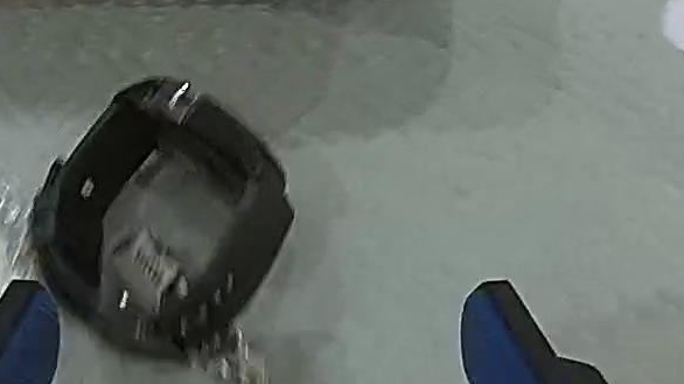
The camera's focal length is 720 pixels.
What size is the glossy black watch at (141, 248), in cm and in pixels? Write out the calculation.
True span ≈ 6.0 cm
Edges: (86, 321), (239, 120)
Span in the image = √((239 - 86)² + (321 - 120)²) = 253 px
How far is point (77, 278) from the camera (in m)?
0.168
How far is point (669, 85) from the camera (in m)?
0.203
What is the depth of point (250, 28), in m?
0.245
